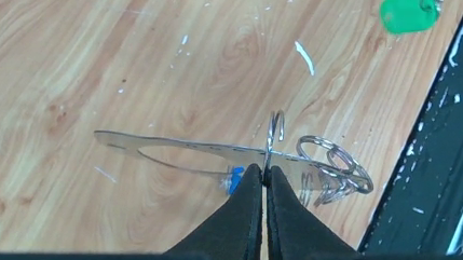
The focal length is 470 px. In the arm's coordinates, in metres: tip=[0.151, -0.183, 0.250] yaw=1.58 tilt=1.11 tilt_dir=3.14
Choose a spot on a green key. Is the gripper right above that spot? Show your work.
Green key: at (418, 9)
Spot straight below the gripper: (257, 199)
Error right in the picture ≈ 0.081 m
Error up in the picture ≈ 0.094 m
Picture right, in the arm's axes = (cos(yaw), sin(yaw)) = (cos(1.58), sin(1.58)) = (-0.009, 1.000)
Picture up, in the arm's axes = (-sin(yaw), cos(yaw)) = (-1.000, -0.009)
Move = error right × picture right + error up × picture up = 0.081 × (-0.009, 1.000) + 0.094 × (-1.000, -0.009) = (-0.095, 0.080) m
Target = tip + move = (0.151, -0.183) + (-0.095, 0.080) = (0.056, -0.103) m
Length of the move = √((-0.095)² + 0.080²) = 0.124 m
Lined up (within 0.02 m)? 0.124 ≥ 0.02, so no
